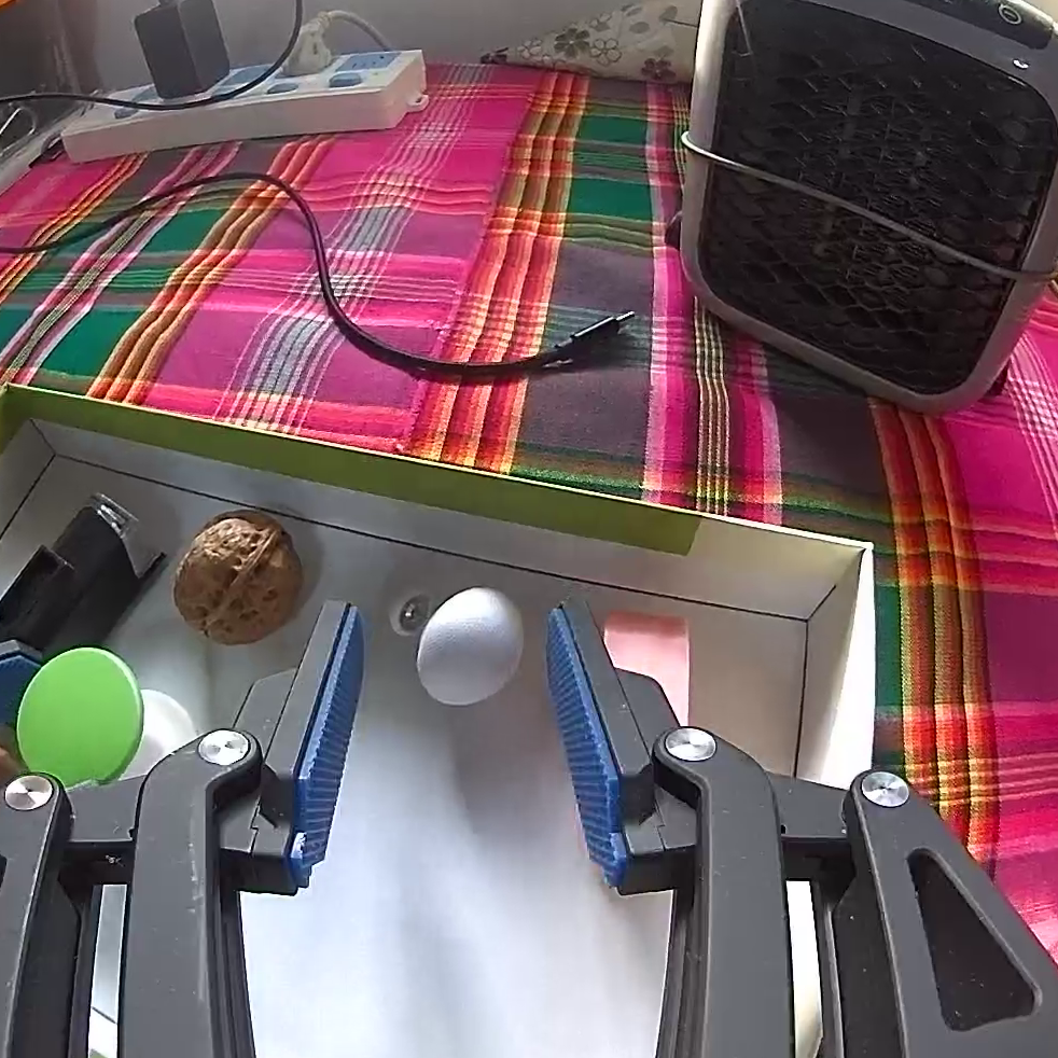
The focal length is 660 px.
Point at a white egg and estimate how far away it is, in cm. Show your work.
Location: (474, 637)
Endpoints: (418, 646), (523, 646)
Apparent span = 523 − 418 = 105 px
Physical span ≈ 2.1 cm
Distance = focal length × physical span / apparent span = 660 × 2.1 / 105 = 13.2 cm
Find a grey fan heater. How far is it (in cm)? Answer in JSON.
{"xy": [887, 136], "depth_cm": 12.5}
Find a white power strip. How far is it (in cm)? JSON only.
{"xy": [366, 87], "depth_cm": 31.9}
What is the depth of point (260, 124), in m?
0.342
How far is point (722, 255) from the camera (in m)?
0.181
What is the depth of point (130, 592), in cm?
15.7
